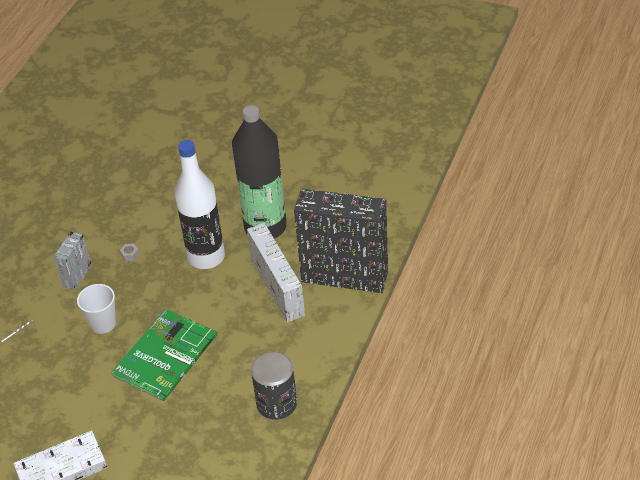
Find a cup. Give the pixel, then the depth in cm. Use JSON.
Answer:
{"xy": [98, 307], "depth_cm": 248.0}

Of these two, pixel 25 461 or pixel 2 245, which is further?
pixel 2 245

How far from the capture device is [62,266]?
2496 mm

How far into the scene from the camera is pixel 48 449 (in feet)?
7.411

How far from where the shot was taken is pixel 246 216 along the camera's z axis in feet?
8.439

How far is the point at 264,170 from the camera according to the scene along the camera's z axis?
8.085 feet

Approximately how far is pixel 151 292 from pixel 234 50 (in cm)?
75.2

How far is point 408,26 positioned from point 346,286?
2.709ft

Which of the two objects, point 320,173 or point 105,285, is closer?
point 105,285

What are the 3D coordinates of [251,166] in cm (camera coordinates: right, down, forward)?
(-13.1, -14.0, 245.3)

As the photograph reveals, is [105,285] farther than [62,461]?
Yes

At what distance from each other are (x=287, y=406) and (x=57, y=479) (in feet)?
1.367

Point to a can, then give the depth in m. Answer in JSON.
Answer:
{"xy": [274, 385], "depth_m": 2.226}

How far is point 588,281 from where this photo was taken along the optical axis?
3.659m

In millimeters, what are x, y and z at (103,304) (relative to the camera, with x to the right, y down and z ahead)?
(-417, 124, 2477)

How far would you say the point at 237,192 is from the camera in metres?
2.703

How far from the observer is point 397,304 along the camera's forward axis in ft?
11.944

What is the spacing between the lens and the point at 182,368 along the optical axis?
2.382m

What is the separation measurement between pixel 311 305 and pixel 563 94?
199.8 cm
